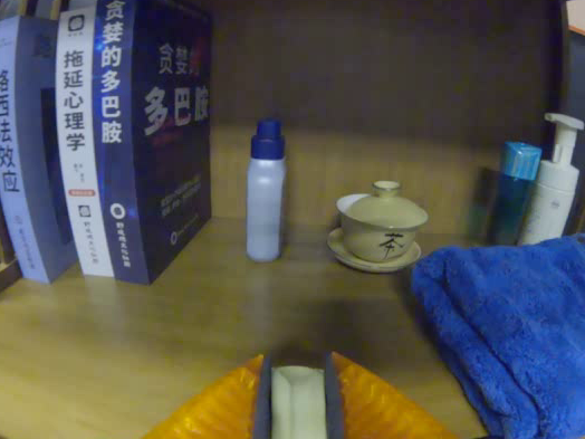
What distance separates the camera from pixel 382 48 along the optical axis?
13.36 inches

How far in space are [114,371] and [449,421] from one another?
195 millimetres

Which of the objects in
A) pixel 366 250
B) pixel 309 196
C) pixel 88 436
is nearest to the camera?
pixel 88 436

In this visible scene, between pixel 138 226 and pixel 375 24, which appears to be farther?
pixel 375 24

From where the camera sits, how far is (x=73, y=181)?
24.5 cm

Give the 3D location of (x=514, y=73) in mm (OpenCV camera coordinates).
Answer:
(253, -193, 331)

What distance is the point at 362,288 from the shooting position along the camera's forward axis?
0.961 ft

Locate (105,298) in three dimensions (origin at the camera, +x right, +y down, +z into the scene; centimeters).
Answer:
(-14.5, 7.0, 25.2)

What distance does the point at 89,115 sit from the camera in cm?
22.4

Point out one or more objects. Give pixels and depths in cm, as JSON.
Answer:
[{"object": "wooden tabletop", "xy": [101, 341], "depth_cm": 20.6}, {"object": "white bottle", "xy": [265, 194], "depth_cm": 30.3}, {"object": "folded blue towel", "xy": [547, 336], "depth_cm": 14.6}, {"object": "lidded teacup", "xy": [381, 227], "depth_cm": 28.6}]

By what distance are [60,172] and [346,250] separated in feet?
0.85

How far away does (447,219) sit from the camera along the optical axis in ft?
1.35

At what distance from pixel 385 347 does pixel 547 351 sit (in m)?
0.11

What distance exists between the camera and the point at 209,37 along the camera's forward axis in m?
0.33

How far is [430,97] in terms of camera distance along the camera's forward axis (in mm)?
357

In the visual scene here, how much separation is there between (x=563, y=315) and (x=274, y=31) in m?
0.39

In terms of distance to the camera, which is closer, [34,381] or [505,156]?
[34,381]

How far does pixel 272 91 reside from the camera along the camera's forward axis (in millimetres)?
367
